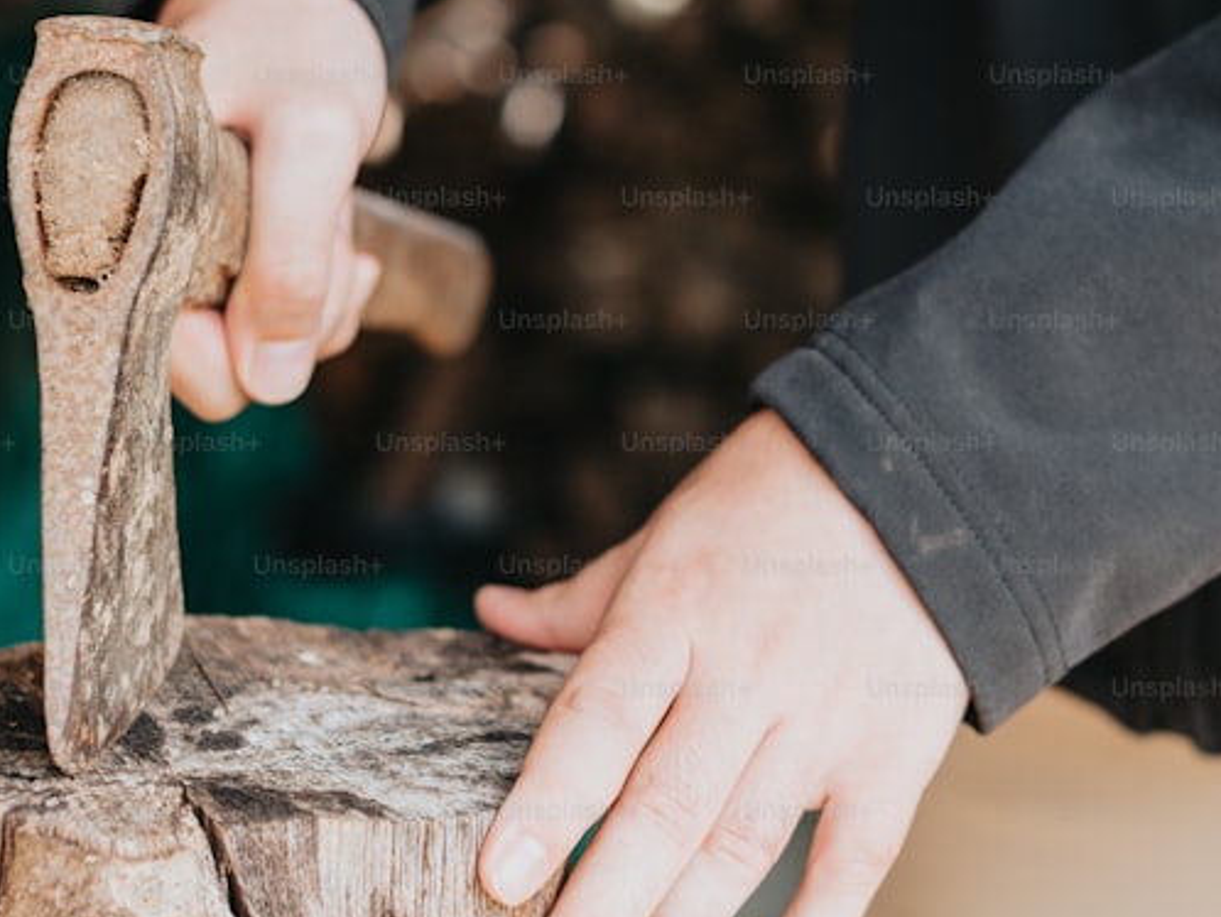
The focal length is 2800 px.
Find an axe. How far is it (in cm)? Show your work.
Position in the image: (114, 317)
Endpoints: (84, 766), (187, 45)
Size in pixels = √((187 - 84)² + (766 - 45)²) = 728 px
Real size ≈ 16.5 cm
Depth = focal length · real size / size in pixels = 2800 · 16.5 / 728 = 63.5 cm
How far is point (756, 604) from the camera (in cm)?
61.2
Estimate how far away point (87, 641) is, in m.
0.64
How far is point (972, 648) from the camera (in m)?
0.62
